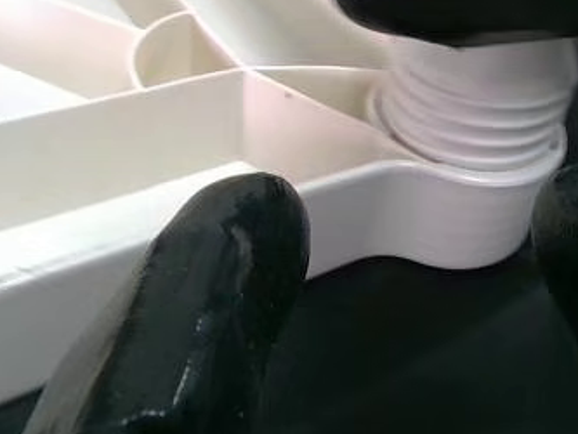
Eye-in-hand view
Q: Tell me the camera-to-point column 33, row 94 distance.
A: 15.9 centimeters
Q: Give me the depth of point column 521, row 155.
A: 11.2 centimeters
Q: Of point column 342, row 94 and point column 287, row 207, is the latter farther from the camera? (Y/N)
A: N
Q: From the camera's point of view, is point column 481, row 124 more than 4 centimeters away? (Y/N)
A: Y
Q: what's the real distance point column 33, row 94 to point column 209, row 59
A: 4.3 centimeters
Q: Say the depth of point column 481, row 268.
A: 14.0 centimeters
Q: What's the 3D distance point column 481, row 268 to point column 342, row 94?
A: 4.4 centimeters
